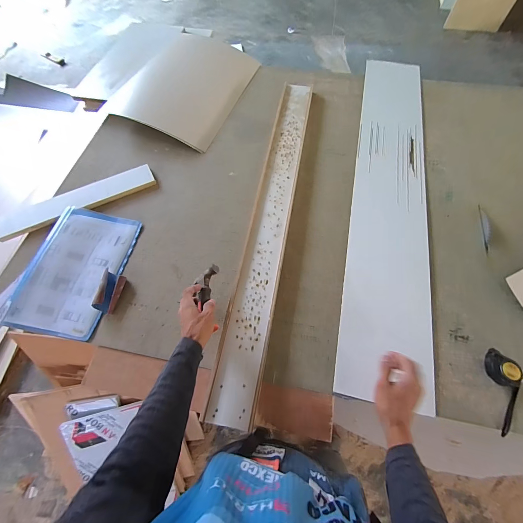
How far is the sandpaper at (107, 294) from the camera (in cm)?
68.5
